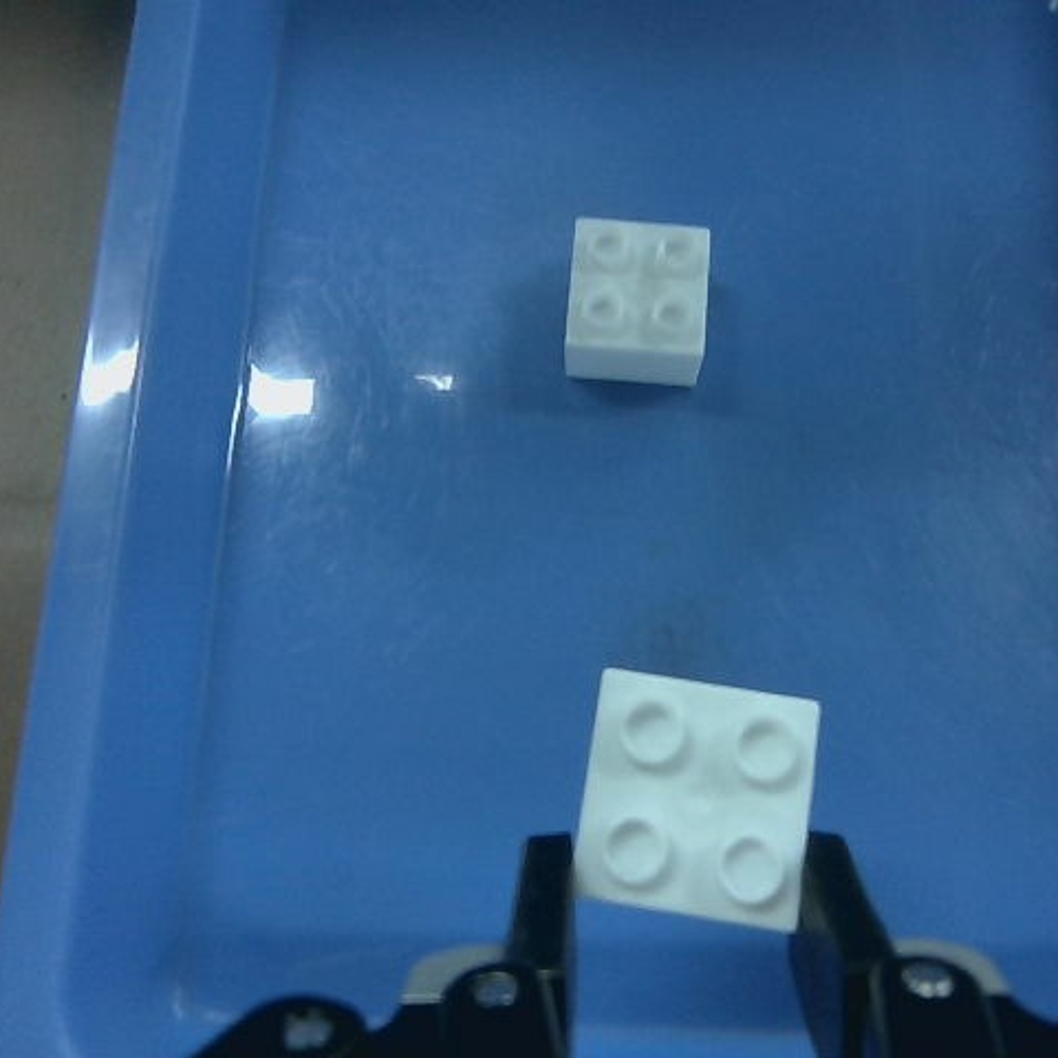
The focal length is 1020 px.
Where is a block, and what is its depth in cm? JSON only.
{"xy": [697, 799], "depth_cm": 14.3}
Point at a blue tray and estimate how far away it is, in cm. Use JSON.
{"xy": [970, 494], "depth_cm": 24.6}
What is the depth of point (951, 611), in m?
0.239
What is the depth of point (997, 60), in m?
0.276
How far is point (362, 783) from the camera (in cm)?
22.5
